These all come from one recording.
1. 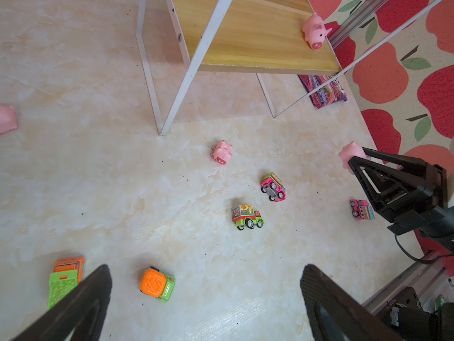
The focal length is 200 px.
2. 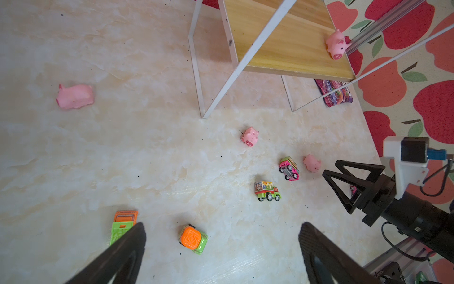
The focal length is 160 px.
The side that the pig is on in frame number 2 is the right.
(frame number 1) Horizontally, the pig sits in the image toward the right.
